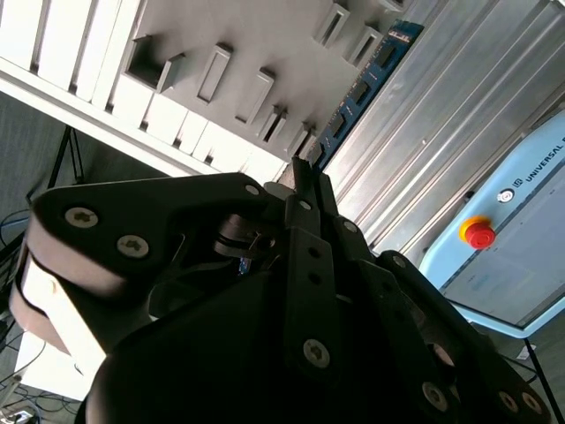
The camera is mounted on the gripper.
how wide would u say the red button is
Measure in inches.
~1.0 in
camera to the red button distance pls
Measure in inches.
~14.9 in
